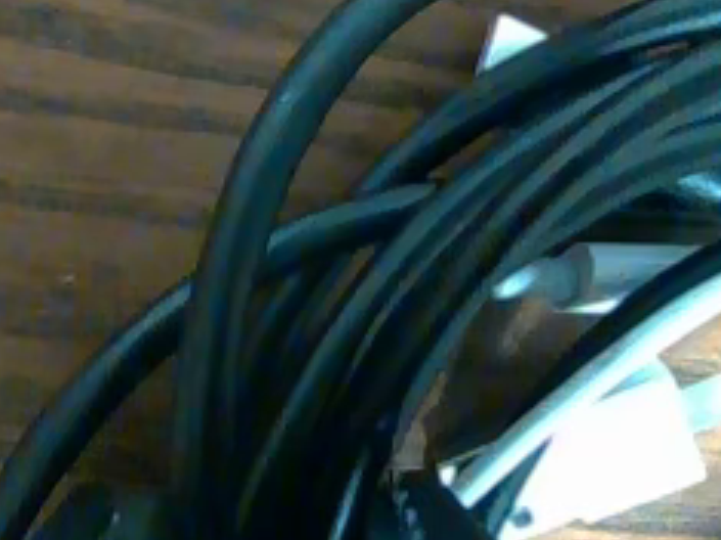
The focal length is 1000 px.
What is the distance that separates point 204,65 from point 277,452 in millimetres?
36

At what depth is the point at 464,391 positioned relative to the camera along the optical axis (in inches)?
4.06

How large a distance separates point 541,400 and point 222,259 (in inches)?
1.36

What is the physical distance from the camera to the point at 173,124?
0.091 meters

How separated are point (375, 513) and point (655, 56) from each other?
0.157ft

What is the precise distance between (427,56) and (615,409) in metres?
0.040

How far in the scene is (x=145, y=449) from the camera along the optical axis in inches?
3.77

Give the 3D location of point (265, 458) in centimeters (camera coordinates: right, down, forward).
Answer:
(-0.8, 1.6, 8.8)

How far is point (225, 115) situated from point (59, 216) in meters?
0.018

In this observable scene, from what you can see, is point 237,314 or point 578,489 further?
point 578,489

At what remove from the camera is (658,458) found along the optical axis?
10.9cm

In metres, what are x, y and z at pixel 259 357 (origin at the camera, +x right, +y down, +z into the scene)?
(-0.009, 0.008, 0.090)

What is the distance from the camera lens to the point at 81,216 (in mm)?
90

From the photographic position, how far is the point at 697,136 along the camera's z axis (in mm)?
93

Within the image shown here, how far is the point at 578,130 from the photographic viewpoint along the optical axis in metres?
0.088

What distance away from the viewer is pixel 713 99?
91 millimetres

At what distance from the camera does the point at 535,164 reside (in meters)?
0.087

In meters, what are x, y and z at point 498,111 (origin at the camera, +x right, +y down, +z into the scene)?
(0.012, -0.015, 0.094)

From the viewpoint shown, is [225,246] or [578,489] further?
[578,489]
